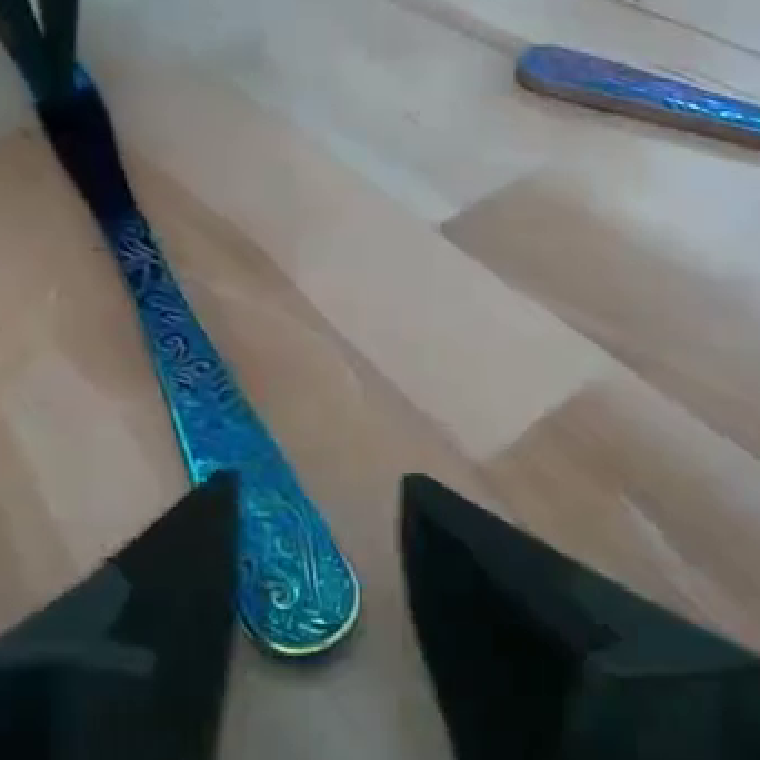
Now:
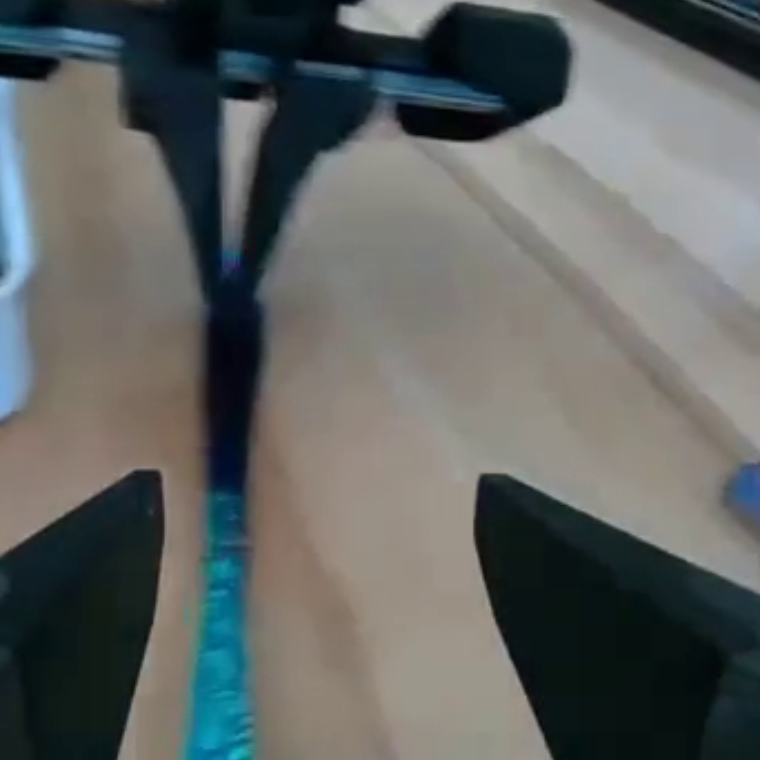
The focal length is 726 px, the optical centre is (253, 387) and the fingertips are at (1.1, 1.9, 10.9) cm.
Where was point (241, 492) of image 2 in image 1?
[135, 213]
